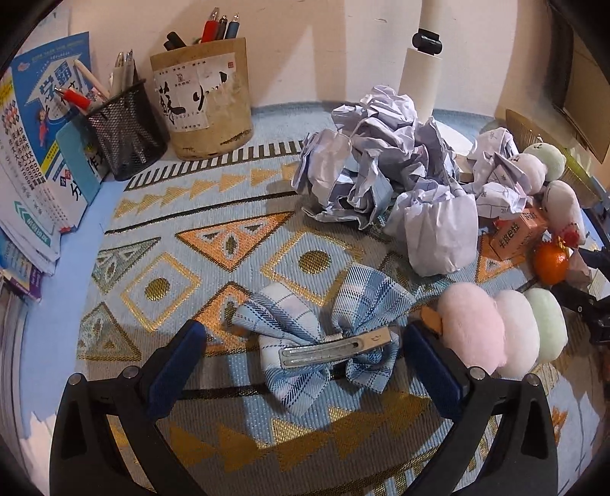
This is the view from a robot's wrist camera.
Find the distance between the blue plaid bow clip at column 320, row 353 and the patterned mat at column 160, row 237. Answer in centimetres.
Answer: Approximately 14.4 centimetres.
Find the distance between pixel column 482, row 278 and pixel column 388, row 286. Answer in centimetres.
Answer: Approximately 8.9 centimetres.
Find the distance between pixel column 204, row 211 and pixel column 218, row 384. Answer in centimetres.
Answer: Approximately 12.8 centimetres.
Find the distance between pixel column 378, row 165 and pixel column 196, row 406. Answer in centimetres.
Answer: Approximately 18.3 centimetres.
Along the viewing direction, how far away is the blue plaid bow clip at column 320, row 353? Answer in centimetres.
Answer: Approximately 9.8 centimetres.
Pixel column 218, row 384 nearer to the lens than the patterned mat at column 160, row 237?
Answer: Yep.
